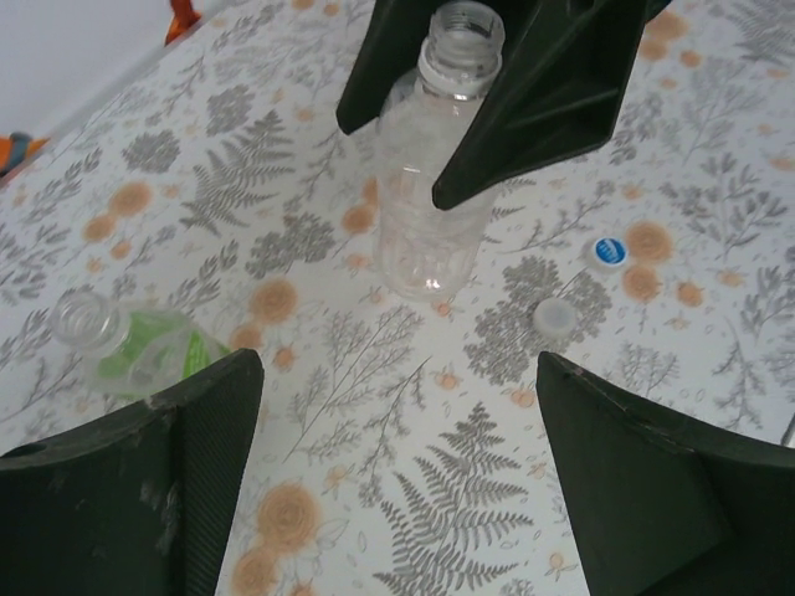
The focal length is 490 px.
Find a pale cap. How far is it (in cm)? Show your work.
Pixel: (553, 317)
Edges: (540, 302), (569, 331)
Apparent size = sqrt((569 - 540)^2 + (331 - 302)^2) = 41 px
Actual size: about 3.2 cm
Depth = focal length * actual size / apparent size = 490 * 3.2 / 41 = 38.2 cm
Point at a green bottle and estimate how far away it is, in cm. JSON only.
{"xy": [131, 348], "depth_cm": 27.2}
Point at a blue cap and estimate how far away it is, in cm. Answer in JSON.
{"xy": [608, 251], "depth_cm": 40.0}
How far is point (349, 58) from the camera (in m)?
0.538
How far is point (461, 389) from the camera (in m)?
0.377
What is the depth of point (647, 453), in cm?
7.9
